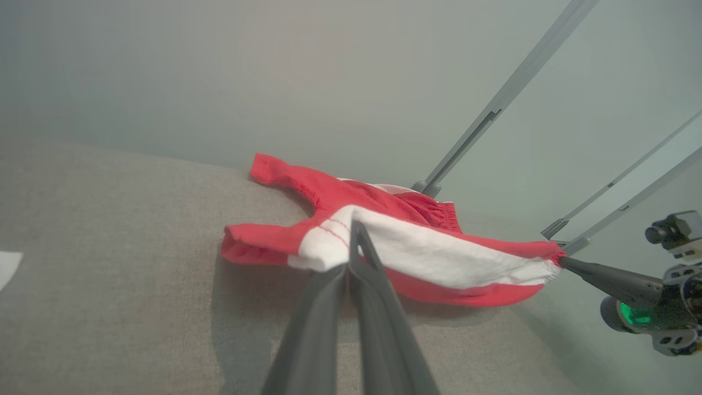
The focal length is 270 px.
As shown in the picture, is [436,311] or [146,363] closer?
[146,363]

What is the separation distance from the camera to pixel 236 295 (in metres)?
0.196

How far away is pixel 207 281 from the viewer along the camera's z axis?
0.194 meters

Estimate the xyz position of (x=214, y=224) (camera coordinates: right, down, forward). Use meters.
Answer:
(-0.120, 0.013, 0.234)

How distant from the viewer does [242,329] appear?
180mm

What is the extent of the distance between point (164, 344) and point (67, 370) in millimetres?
44

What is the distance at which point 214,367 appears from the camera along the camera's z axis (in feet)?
0.516

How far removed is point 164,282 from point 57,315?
0.182 feet

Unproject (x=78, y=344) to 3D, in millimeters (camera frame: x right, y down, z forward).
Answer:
(-147, 72, 135)

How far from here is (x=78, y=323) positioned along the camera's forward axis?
141 millimetres

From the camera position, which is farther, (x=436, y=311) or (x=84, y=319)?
(x=436, y=311)

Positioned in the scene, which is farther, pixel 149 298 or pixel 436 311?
pixel 436 311

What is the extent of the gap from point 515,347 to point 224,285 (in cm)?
31.1

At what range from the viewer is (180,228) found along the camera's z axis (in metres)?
0.217

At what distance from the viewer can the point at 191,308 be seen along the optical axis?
0.176 meters

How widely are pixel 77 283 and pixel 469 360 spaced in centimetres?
31.1

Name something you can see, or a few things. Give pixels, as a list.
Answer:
- garment (428, 258)

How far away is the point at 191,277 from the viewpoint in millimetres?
191
